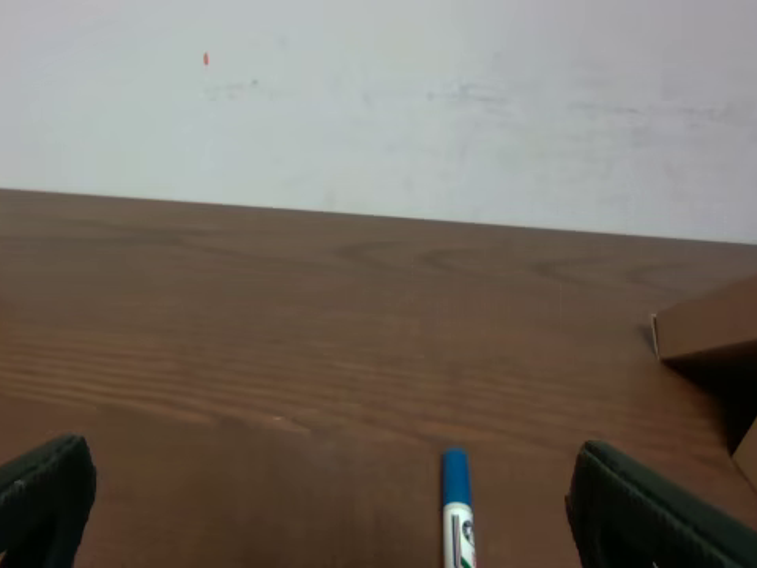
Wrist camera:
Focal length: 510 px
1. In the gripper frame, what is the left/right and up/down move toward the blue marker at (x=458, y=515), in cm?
6.7 cm to the right, then 14.8 cm down
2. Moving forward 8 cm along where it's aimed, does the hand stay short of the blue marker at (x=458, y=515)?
Yes
